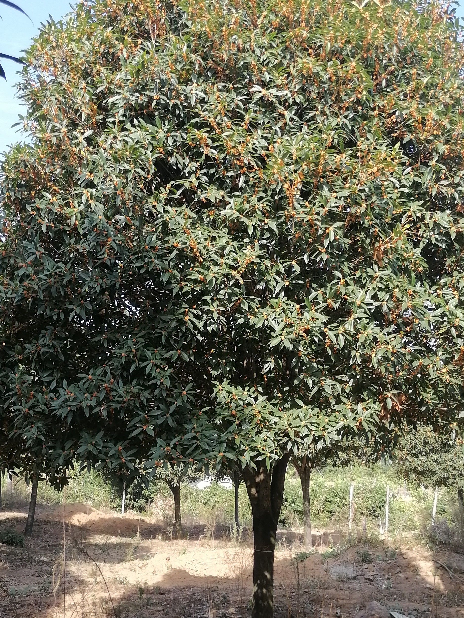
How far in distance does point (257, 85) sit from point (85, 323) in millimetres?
3116

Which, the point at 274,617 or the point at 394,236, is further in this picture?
the point at 274,617

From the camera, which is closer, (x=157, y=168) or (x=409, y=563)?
(x=157, y=168)

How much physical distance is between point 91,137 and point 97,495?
104 feet

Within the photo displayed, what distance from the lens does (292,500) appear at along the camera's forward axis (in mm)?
31320

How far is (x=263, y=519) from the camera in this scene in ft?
27.7

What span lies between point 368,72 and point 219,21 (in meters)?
1.76

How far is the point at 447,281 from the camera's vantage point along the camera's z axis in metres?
6.71

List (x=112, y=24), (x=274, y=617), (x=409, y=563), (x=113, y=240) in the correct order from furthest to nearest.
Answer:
1. (x=409, y=563)
2. (x=274, y=617)
3. (x=112, y=24)
4. (x=113, y=240)

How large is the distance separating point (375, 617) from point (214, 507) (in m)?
21.5

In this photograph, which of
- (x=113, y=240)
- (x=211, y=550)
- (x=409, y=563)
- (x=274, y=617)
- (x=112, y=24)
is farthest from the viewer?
(x=211, y=550)

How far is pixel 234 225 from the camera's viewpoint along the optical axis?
6512mm

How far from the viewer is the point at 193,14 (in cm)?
713

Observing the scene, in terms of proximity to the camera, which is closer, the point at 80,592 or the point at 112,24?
the point at 112,24

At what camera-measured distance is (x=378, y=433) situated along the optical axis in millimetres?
8411

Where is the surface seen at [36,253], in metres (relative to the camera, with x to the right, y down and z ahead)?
(-1.95, -0.56, 6.60)

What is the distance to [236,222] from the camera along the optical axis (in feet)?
21.2

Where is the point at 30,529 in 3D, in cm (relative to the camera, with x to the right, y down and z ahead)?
(-685, 754, 2250)

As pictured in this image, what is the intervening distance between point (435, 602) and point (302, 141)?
38.6 ft

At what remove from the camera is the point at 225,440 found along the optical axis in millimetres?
6057

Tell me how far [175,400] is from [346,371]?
184cm

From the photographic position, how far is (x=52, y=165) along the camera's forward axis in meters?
6.94

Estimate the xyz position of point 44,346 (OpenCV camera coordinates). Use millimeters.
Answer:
(-1936, 392, 6839)
